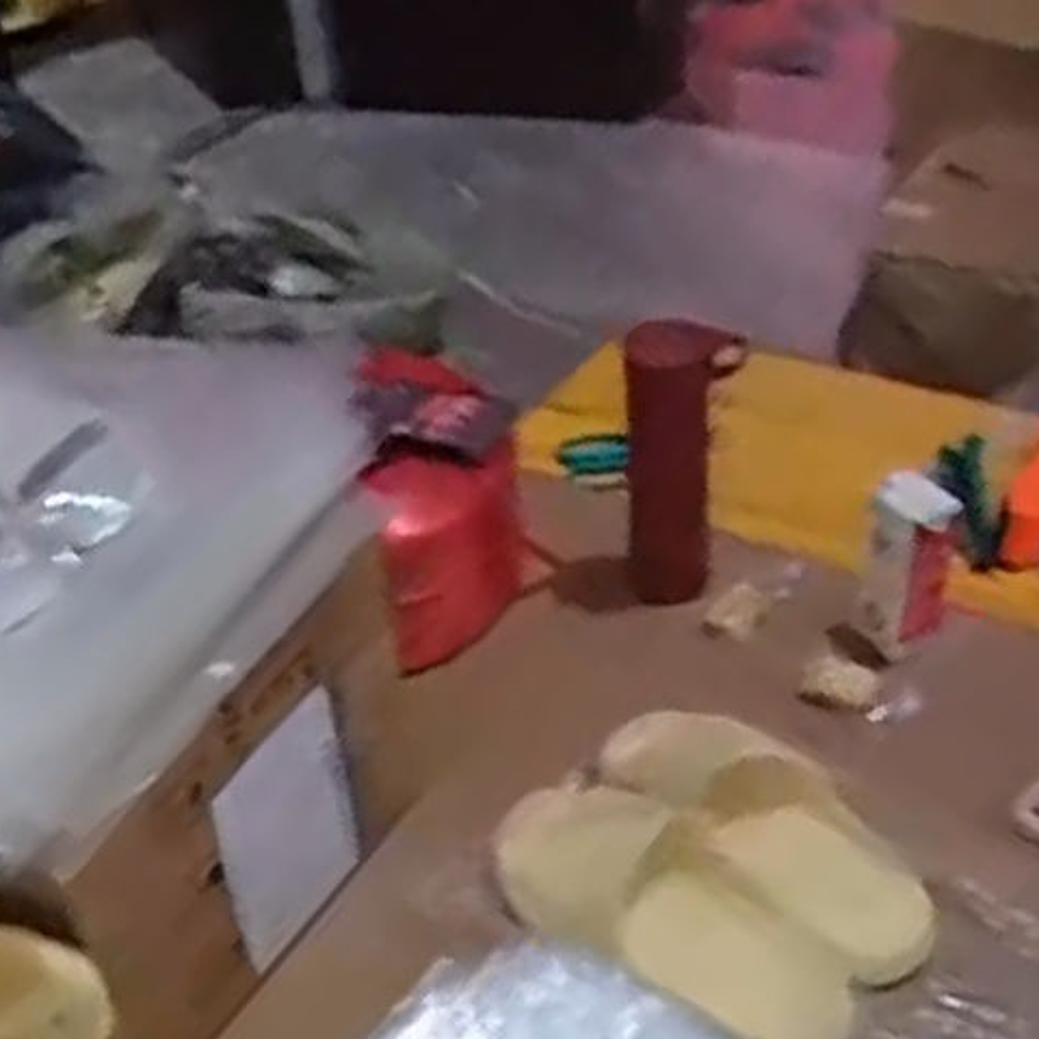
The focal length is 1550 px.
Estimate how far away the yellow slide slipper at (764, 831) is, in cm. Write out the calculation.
Edge pixels: (628, 721), (929, 956)
Real span across the view ≈ 24.3 cm
Apparent span = √((929 − 628)² + (956 − 721)²) = 382 px
Distance from the camera = focal length × real span ÷ apparent span = 1550 × 24.3 ÷ 382 = 98.6 cm
